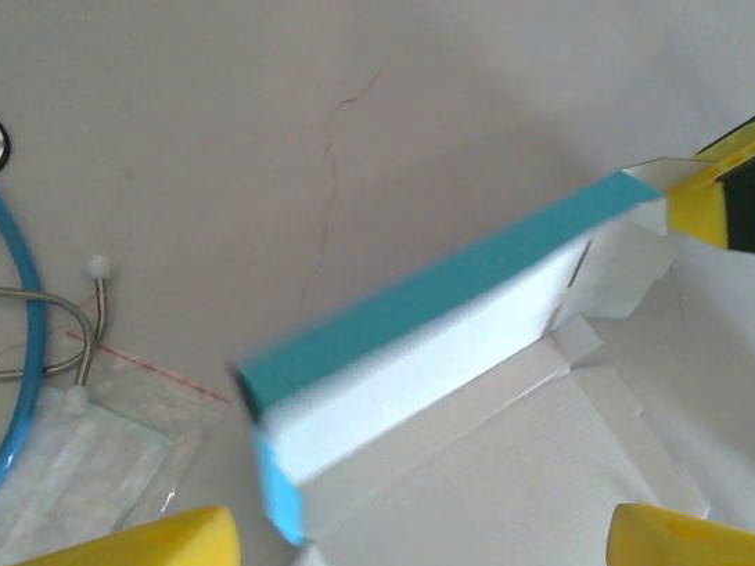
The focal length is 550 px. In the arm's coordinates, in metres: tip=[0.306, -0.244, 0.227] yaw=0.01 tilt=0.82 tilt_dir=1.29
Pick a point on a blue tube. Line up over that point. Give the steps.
Blue tube: at (2, 462)
Where the gripper would land: (307, 525)
Gap right in the image ≈ -0.140 m
Gap up in the image ≈ 0.027 m
Image right, in the arm's axes = (cos(yaw), sin(yaw)) = (cos(0.01), sin(0.01)) = (1.000, 0.010)
Image up, in the arm's axes = (-sin(yaw), cos(yaw)) = (-0.010, 1.000)
Move = gap right · image right + gap up · image up = -0.140 · (1.000, 0.010) + 0.027 · (-0.010, 1.000) = (-0.140, 0.026) m
Target = tip + move = (0.306, -0.244) + (-0.140, 0.026) = (0.166, -0.218) m
Length of the move = √((-0.140)² + 0.026²) = 0.142 m
Lined up before moving (within 0.02 m)? 0.142 ≥ 0.02, so no
